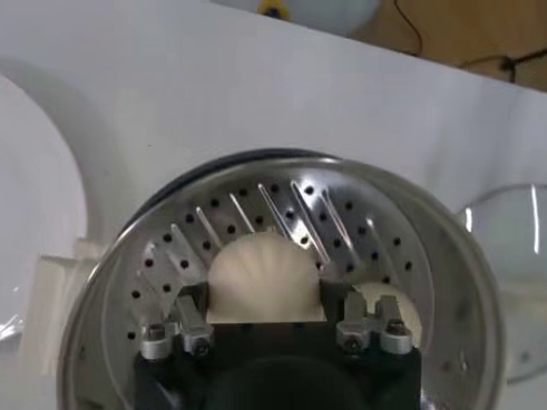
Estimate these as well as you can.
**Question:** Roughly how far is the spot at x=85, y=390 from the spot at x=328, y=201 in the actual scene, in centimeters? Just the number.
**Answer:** 21.5

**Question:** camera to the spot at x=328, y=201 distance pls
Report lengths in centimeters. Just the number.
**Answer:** 28.1

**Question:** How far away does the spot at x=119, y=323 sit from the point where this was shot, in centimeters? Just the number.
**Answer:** 28.1

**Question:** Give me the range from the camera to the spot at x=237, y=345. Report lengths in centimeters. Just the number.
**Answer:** 15.1

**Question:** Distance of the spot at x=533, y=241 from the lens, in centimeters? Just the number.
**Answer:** 50.3

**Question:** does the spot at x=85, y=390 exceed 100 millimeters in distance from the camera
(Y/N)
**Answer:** Y

